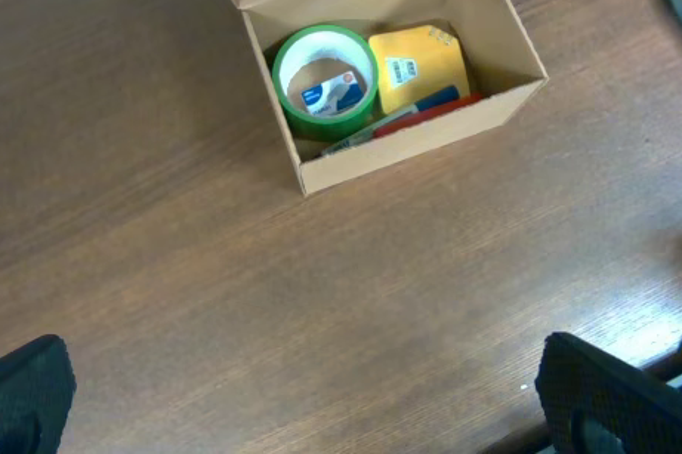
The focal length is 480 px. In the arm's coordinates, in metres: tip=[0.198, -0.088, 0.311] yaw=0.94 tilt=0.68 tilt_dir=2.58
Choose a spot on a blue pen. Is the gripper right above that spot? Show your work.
Blue pen: pixel (447, 93)
Where the gripper would land: (331, 312)
Gap right in the picture ~ 0.102 m
Gap up in the picture ~ 0.188 m
Picture right, in the arm's axes = (cos(yaw), sin(yaw)) = (cos(0.94), sin(0.94)) = (0.590, 0.808)
Picture up, in the arm's axes = (-sin(yaw), cos(yaw)) = (-0.808, 0.590)
Move = gap right * picture right + gap up * picture up = 0.102 * (0.590, 0.808) + 0.188 * (-0.808, 0.590) = (-0.092, 0.193) m
Target = tip + move = (0.198, -0.088) + (-0.092, 0.193) = (0.106, 0.105) m
Distance to move = sqrt((-0.092)**2 + 0.193**2) = 0.214 m
Lined up (within 0.02 m)? 0.214 >= 0.02, so no
